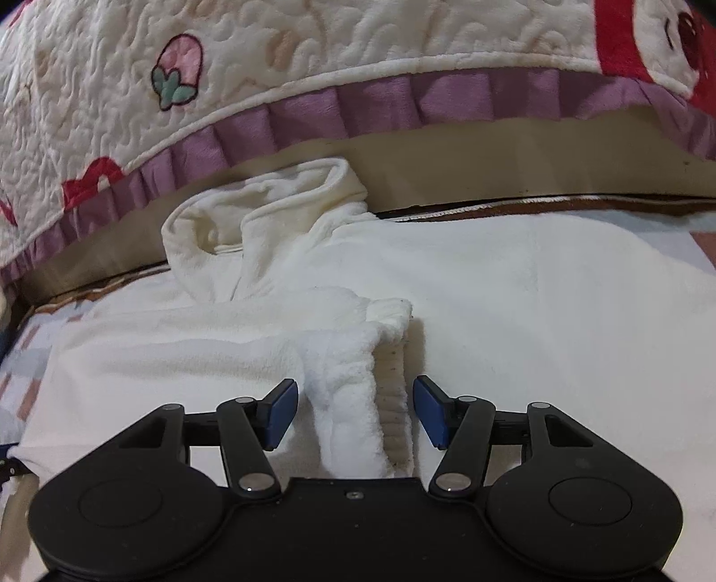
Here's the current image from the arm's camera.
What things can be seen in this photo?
A cream garment with a high collar, a white quilted cloth with a purple frill, a checked cloth underneath, and a black gripper with two blue-tipped fingers.
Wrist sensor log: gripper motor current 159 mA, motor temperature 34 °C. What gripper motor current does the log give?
159 mA
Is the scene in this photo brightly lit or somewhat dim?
Somewhat dim
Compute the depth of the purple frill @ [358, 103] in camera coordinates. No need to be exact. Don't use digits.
twenty-two centimetres
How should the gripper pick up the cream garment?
Gently pinch a fold of the fabric
